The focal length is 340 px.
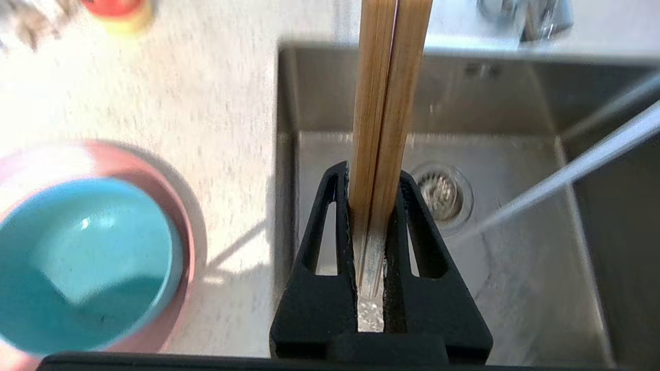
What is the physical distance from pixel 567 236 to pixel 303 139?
0.463 m

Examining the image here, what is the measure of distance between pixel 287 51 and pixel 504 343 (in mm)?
493

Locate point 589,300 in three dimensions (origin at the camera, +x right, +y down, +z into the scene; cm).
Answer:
(40.4, 17.4, 53.2)

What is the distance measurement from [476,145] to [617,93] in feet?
0.638

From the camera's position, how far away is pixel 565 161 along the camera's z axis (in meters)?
0.592

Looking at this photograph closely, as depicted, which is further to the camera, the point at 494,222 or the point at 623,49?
the point at 494,222

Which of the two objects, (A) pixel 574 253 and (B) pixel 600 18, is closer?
(B) pixel 600 18

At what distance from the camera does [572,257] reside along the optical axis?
0.552 meters

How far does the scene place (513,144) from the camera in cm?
58.7

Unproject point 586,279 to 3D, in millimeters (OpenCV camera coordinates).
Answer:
(408, 143, 544)

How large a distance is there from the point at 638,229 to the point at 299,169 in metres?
0.494

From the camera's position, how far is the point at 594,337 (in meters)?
0.509

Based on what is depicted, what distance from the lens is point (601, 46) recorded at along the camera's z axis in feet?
1.328

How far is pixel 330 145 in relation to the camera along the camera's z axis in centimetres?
52.9

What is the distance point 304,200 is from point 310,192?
0.048 feet

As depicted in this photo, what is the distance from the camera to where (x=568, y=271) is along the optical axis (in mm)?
544

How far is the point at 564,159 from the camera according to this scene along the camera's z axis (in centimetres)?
59.4

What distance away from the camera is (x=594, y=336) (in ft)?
1.673

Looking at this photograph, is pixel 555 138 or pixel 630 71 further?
pixel 555 138

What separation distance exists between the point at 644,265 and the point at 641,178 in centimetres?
12.2

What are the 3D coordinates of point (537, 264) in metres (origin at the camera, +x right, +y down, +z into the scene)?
(0.326, 0.119, 0.539)
